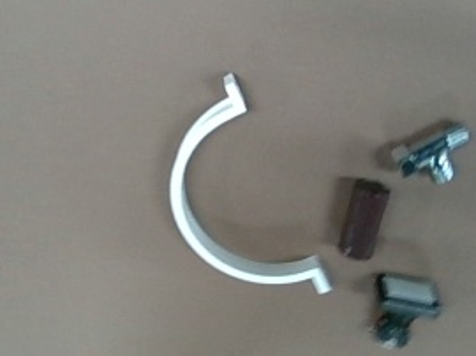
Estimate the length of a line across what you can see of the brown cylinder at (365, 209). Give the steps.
Physical size: about 6.5 cm
Opposite edges: (353, 258), (373, 181)
Apparent size = sqrt((373 - 353)^2 + (258 - 181)^2) = 80 px
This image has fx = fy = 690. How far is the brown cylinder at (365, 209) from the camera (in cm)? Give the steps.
Depth = focal length * physical size / apparent size = 690 * 6.5 / 80 = 56.1 cm
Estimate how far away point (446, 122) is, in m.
0.54
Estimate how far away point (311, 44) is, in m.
0.53
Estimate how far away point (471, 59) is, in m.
0.52
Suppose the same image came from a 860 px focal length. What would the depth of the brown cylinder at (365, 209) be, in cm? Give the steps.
Depth = focal length * physical size / apparent size = 860 * 6.5 / 80 = 69.9 cm
